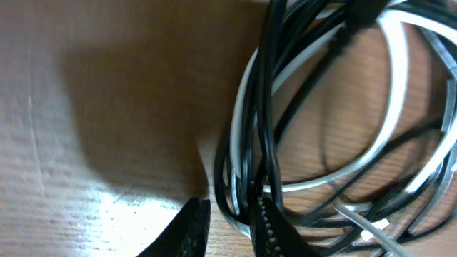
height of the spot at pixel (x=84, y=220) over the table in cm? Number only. 0.0
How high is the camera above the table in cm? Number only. 8.2
